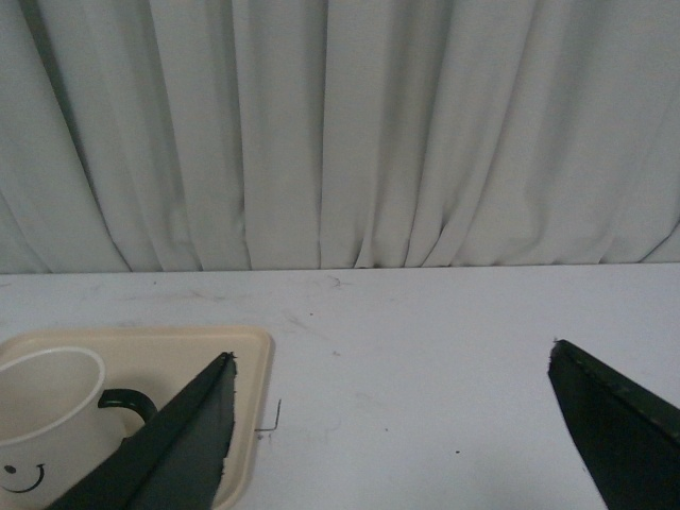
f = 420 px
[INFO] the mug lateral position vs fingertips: Left: 20.2 cm.
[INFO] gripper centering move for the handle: Left: 16.9 cm, then down: 18.5 cm.
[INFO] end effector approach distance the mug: 11.6 cm.
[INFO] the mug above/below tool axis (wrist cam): Down: 17.7 cm.
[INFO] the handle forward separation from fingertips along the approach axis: 15.0 cm.
